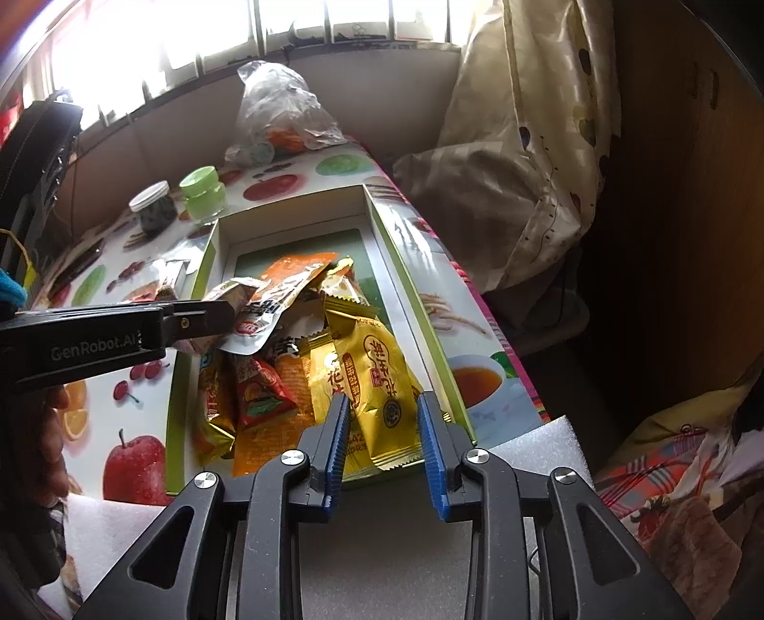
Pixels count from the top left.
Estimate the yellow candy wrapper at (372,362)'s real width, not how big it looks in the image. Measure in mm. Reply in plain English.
To grasp the yellow candy wrapper at (372,362), the gripper must open about 27 mm.

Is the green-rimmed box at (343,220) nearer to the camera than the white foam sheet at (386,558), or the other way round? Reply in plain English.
Between the white foam sheet at (386,558) and the green-rimmed box at (343,220), the one that comes first in depth is the white foam sheet.

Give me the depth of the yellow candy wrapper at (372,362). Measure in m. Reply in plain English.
In camera coordinates, the yellow candy wrapper at (372,362) has a depth of 0.121 m.

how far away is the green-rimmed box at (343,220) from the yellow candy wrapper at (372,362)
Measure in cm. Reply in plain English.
The straight-line distance between the yellow candy wrapper at (372,362) and the green-rimmed box at (343,220) is 19.5 cm.

